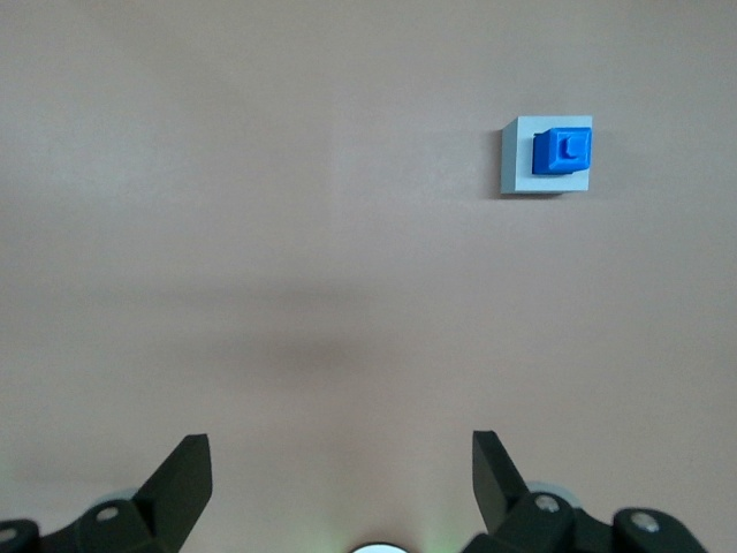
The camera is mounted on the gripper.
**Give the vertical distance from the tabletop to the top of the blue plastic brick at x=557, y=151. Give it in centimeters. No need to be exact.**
12 centimeters.

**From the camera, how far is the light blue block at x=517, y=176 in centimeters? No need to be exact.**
56 centimeters.

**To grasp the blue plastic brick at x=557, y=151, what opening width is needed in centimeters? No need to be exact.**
6 centimeters.

